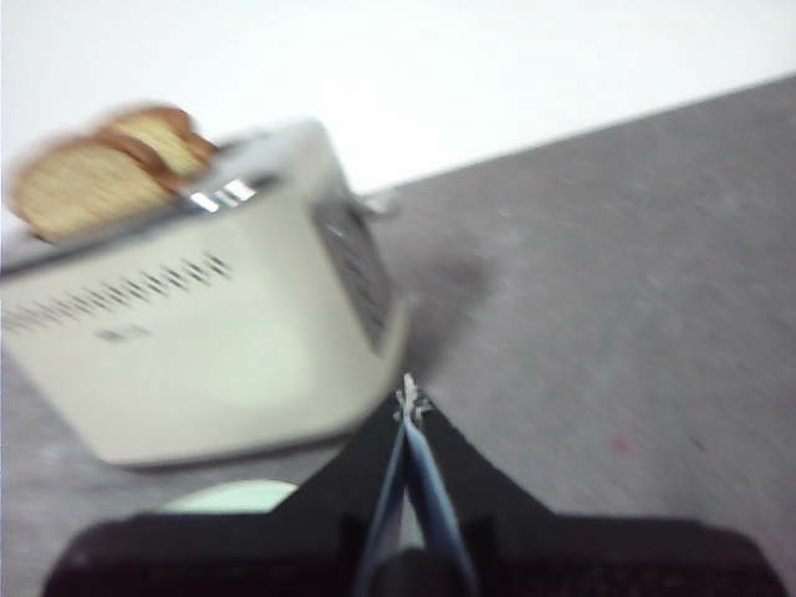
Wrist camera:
For alignment with the bread @ (95, 180), is a left correction of the hand required?
a) Yes
b) No
a
Is the toaster leftward or rightward of the gripper?
a) right
b) left
b
Tell me the along-axis distance from the gripper's tips to the toaster.
a) 4 in
b) 7 in
b
In this wrist-cam shot, should you move up or down to point straight at the bread @ (95, 180)?
a) up
b) down
a
Would the gripper still be short of the bread @ (95, 180) after advancing 3 in in the direction it points?
a) No
b) Yes
b
